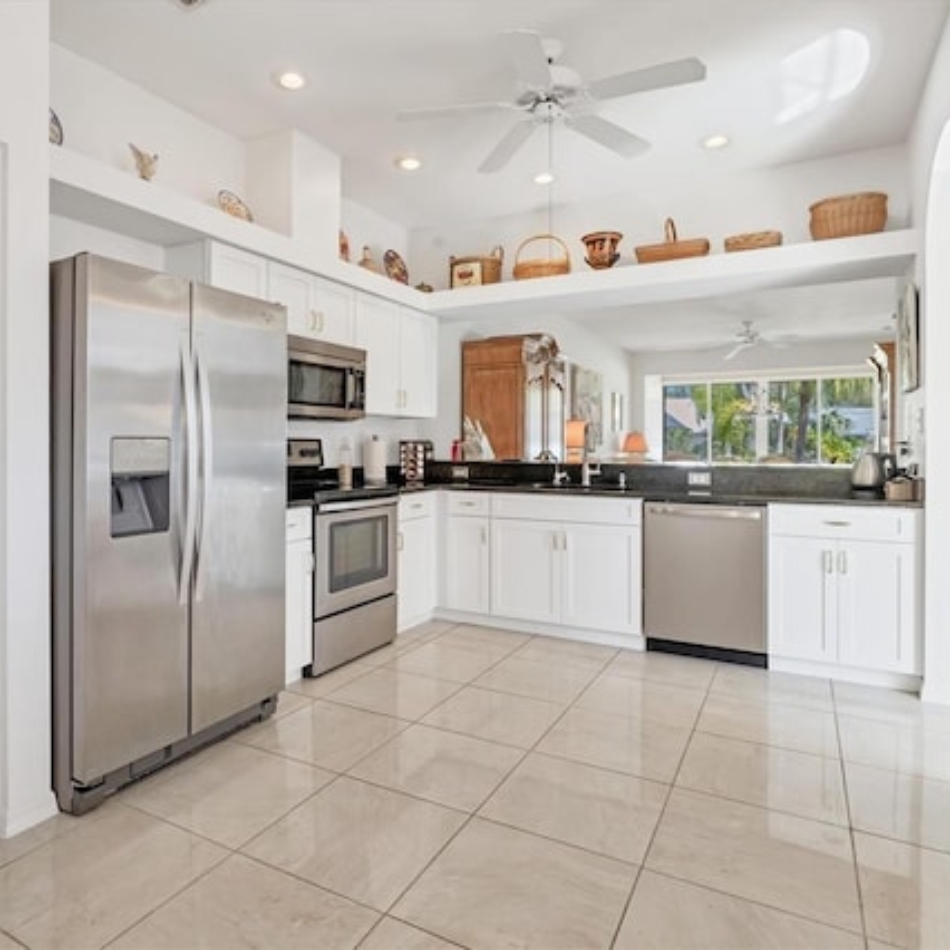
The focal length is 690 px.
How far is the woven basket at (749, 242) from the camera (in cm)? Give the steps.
Endpoints: (723, 245), (782, 237)
Real size ≈ 33.2 cm
Size in the image = √((782 - 723)² + (245 - 237)²) = 60 px
Depth = focal length × real size / size in the image = 690 × 33.2 / 60 = 381.8 cm
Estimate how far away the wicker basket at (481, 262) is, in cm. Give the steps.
Endpoints: (449, 270), (503, 264)
Real size ≈ 38.1 cm
Size in the image = √((503 - 449)² + (270 - 264)²) = 54 px
Depth = focal length × real size / size in the image = 690 × 38.1 / 54 = 486.8 cm
